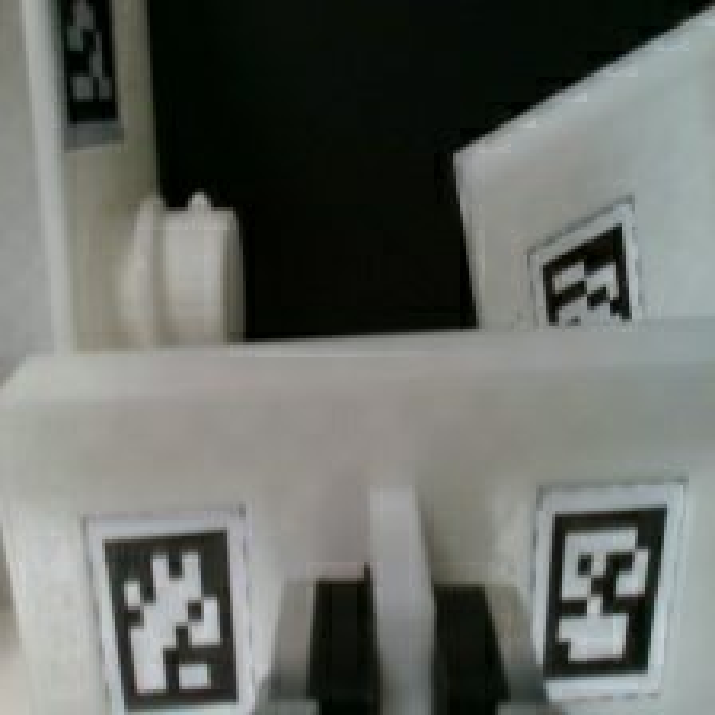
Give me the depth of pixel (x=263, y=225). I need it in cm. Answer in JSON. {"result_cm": 13.4}
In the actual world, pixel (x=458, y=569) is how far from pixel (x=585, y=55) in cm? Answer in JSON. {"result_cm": 9.0}
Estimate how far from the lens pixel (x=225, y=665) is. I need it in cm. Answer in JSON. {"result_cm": 8.0}
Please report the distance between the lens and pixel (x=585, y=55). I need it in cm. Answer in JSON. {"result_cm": 12.8}
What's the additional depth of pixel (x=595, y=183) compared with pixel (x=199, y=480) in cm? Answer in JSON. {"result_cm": 4.6}
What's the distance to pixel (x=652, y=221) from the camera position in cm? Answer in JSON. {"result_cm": 12.1}
